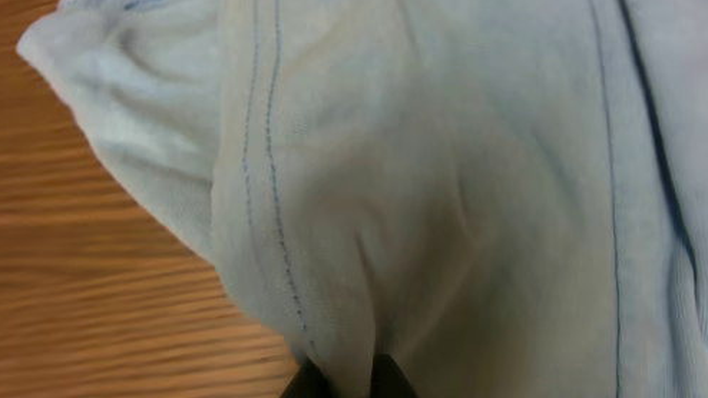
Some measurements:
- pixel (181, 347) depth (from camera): 0.143 metres.
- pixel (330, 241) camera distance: 0.104 metres.
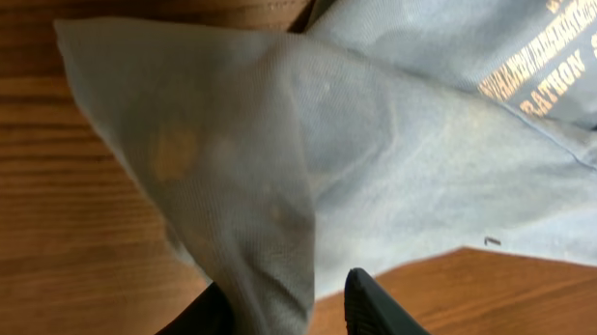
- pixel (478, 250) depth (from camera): 0.200 metres.
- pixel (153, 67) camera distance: 0.107 metres.
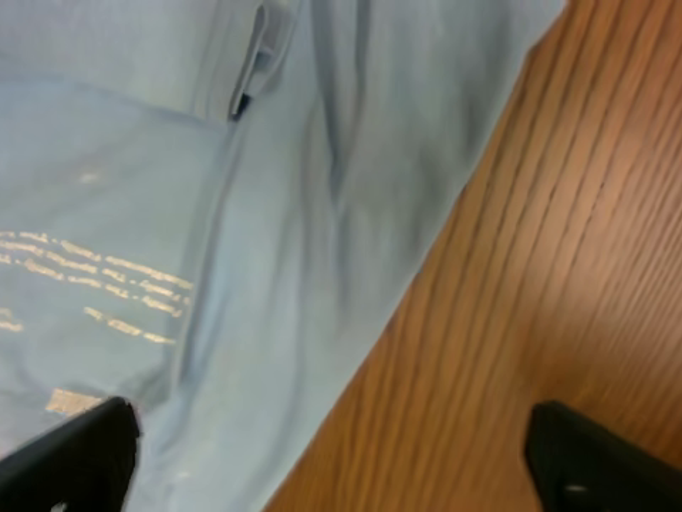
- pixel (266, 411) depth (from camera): 0.263 metres.
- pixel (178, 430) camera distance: 0.268 metres.
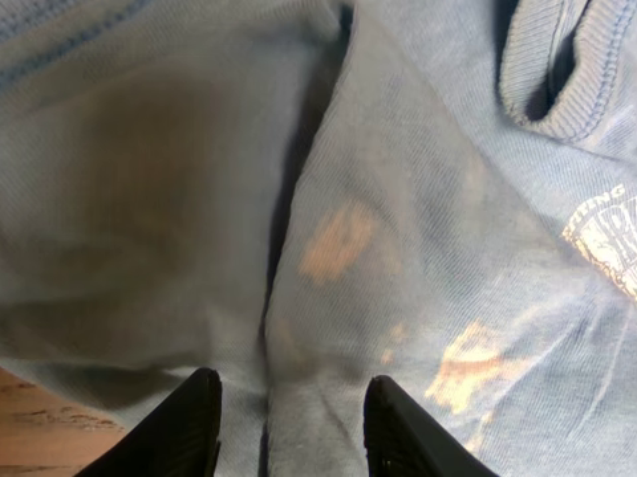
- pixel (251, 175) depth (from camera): 0.097 metres.
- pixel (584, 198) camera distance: 0.128 metres.
